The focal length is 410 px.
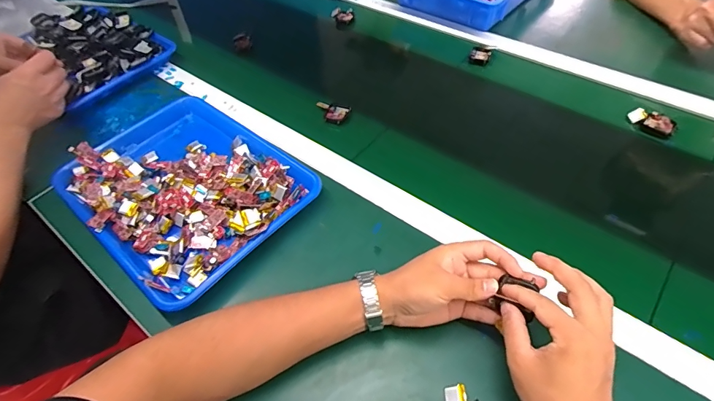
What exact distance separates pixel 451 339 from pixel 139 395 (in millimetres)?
291

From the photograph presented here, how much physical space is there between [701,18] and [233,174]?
2.515ft

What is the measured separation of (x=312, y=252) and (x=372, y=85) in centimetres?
111.1

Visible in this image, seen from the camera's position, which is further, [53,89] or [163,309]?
[53,89]

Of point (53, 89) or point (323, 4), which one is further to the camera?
point (323, 4)

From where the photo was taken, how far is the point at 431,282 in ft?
1.252

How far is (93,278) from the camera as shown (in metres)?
0.675

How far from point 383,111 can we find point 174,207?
1.164 m

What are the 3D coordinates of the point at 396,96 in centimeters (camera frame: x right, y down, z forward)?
(15.1, -39.6, 155.0)

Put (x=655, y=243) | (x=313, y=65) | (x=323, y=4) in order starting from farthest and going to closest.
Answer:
(x=313, y=65) > (x=323, y=4) > (x=655, y=243)

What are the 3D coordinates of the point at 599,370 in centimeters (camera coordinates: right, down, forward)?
(18.4, 13.0, 31.0)

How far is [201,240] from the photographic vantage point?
51.1cm

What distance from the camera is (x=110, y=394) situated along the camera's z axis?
0.326 metres

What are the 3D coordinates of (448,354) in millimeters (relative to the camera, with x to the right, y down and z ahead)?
(94, 158, 416)

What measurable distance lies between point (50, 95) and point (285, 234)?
418mm

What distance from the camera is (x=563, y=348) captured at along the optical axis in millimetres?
314

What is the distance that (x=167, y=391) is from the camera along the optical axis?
34.7 centimetres

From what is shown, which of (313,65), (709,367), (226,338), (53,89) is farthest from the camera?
(313,65)

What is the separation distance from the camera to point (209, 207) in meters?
0.526

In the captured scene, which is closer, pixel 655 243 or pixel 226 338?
pixel 226 338

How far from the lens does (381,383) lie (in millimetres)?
405

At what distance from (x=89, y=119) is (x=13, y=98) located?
0.126 m

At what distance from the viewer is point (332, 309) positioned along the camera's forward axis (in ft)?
1.308
